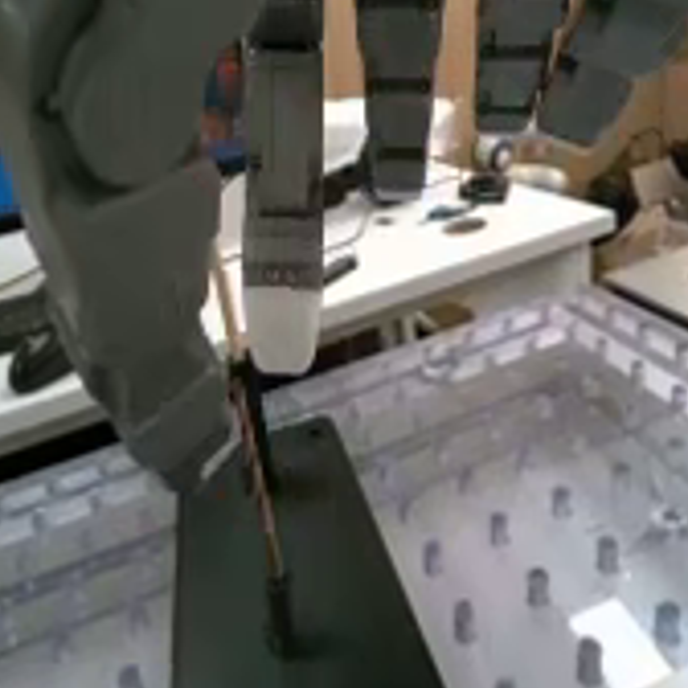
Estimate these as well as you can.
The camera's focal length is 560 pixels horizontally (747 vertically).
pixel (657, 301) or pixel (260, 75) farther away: Pixel (657, 301).
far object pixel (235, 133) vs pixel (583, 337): Pixel (235, 133).
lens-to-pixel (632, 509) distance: 7.3 inches.
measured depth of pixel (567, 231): 25.4 inches.
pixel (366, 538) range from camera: 7.3 inches.
